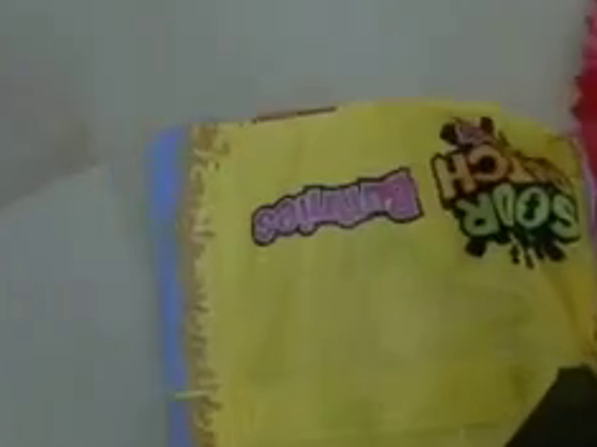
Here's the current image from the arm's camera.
<question>distance from camera to the surface at column 522, row 412?</question>
<answer>Roughly 105 millimetres.</answer>
<question>distance from camera to the surface at column 270, row 420?</question>
<answer>Roughly 121 millimetres.</answer>
<question>distance from camera to the surface at column 34, row 257?</question>
<answer>Roughly 141 millimetres.</answer>
<question>distance from camera to the surface at column 311, row 1?</question>
<answer>Roughly 126 millimetres.</answer>
<question>distance from camera to the surface at column 313, row 36?</question>
<answer>Roughly 126 millimetres.</answer>
<question>distance from camera to the surface at column 13, row 217?</question>
<answer>Roughly 142 millimetres.</answer>
